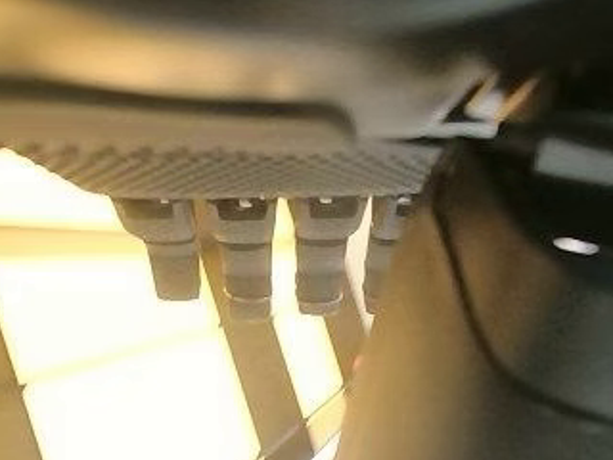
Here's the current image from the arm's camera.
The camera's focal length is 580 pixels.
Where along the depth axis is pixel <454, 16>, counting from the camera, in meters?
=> Somewhere near 0.050 m.
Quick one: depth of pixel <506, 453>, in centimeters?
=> Looks like 5.5 cm.
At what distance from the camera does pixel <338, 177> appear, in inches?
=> Roughly 3.0 in.
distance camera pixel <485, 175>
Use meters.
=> 0.057 m from the camera.
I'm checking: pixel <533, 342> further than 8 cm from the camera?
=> Nope.
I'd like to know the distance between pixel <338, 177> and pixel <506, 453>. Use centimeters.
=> Around 3.9 cm, point to point.
